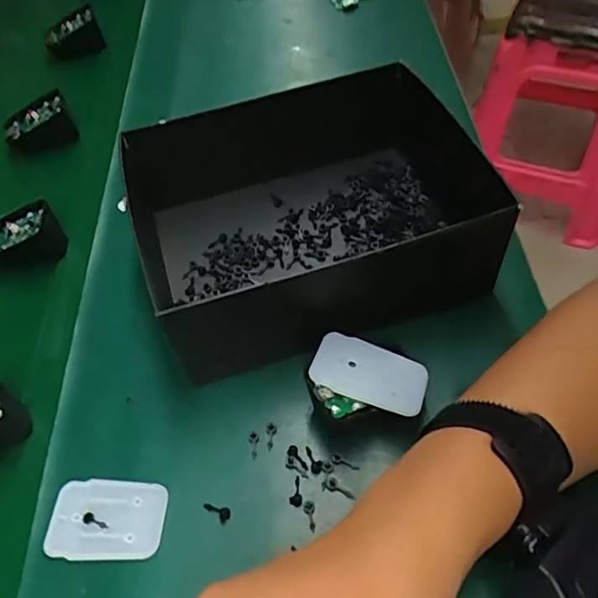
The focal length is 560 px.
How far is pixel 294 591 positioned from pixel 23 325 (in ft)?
1.102

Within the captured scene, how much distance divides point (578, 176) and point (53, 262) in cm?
124.4

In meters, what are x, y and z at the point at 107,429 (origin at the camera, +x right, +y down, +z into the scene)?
(-0.125, 0.085, 0.365)

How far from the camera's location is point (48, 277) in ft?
1.512

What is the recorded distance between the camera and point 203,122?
427mm

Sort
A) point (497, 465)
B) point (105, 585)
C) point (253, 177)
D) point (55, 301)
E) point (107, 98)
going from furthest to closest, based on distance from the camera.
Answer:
1. point (107, 98)
2. point (253, 177)
3. point (55, 301)
4. point (105, 585)
5. point (497, 465)

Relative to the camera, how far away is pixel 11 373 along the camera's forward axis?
16.45 inches

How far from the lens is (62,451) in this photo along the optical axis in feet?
1.179

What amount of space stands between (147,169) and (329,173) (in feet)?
0.517

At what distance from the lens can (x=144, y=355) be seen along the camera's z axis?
389mm

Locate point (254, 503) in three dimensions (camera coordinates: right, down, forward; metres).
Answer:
(-0.027, 0.123, 0.334)

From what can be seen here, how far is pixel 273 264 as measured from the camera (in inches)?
17.39

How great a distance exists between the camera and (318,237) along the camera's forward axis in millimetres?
451

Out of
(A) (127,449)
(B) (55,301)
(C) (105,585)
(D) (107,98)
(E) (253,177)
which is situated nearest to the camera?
(C) (105,585)

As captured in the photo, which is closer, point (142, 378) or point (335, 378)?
point (335, 378)

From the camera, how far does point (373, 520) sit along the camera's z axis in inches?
9.41

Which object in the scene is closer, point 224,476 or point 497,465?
point 497,465

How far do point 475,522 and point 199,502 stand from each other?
170 mm

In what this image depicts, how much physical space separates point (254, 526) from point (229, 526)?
15 mm

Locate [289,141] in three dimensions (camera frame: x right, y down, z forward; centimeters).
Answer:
(-0.8, -13.4, 47.5)

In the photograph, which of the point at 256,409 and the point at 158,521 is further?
the point at 256,409

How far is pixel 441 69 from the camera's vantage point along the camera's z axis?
2.073ft
